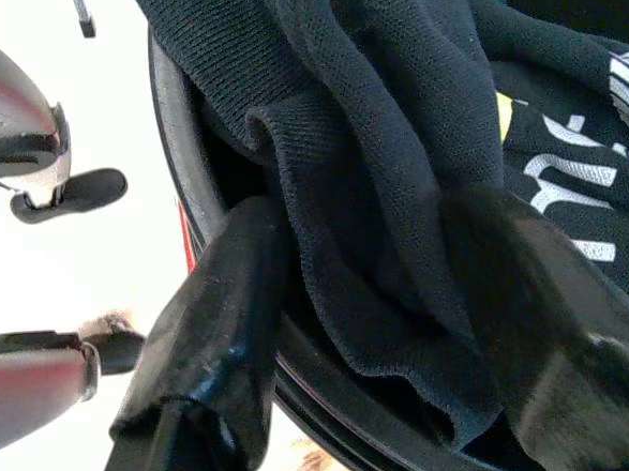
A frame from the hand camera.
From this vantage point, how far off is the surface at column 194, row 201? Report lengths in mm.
112mm
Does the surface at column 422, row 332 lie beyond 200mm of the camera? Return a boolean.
false
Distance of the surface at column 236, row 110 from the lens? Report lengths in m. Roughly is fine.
0.10m
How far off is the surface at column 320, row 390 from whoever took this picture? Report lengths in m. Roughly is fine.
0.11m
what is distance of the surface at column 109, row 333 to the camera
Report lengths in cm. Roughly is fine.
66cm
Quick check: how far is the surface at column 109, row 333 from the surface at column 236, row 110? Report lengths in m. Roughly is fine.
0.66m
